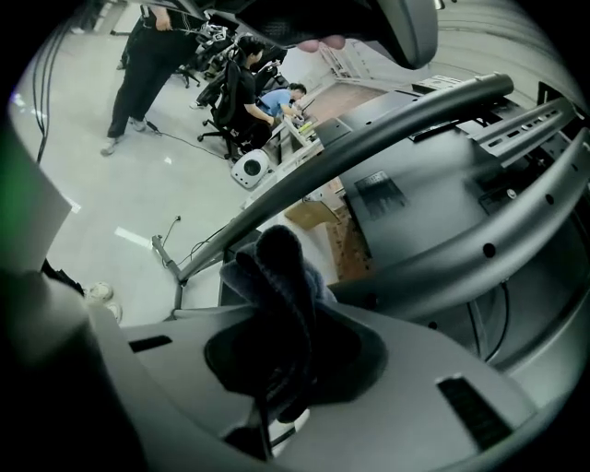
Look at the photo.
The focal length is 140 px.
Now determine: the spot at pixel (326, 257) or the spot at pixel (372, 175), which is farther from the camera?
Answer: When the spot at pixel (326, 257) and the spot at pixel (372, 175) are compared by camera distance, the farther is the spot at pixel (326, 257).
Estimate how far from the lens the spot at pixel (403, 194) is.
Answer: The range from the camera to the spot at pixel (403, 194) is 17.9cm.
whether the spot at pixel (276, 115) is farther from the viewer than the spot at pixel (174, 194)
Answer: yes
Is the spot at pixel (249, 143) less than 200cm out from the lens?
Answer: yes
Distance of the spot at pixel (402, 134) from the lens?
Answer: The picture puts the spot at pixel (402, 134) at a depth of 14.8cm.
